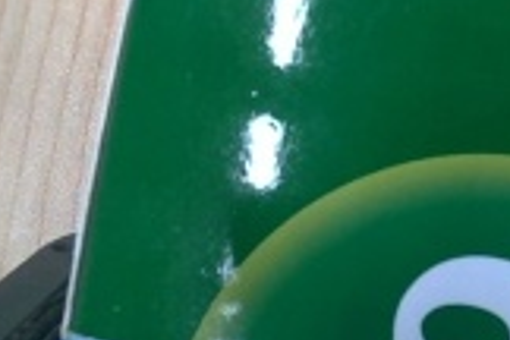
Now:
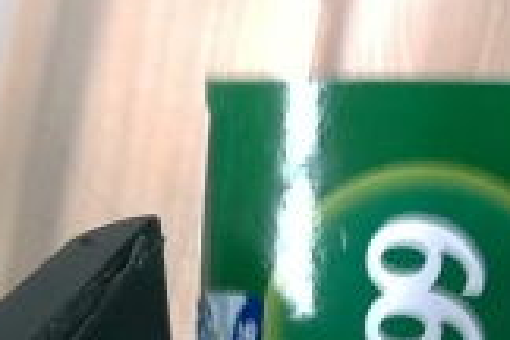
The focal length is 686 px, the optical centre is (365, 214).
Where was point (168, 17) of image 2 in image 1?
out of view
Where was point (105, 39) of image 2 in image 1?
out of view
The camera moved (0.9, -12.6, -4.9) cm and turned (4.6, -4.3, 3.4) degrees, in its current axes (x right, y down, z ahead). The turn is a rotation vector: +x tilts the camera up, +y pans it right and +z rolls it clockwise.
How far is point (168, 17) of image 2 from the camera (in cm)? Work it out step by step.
Match in image 1: out of view, so can't triangulate
Depth ≈ 20.5 cm
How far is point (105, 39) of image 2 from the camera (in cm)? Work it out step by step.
Match in image 1: out of view, so can't triangulate
Depth ≈ 20.5 cm
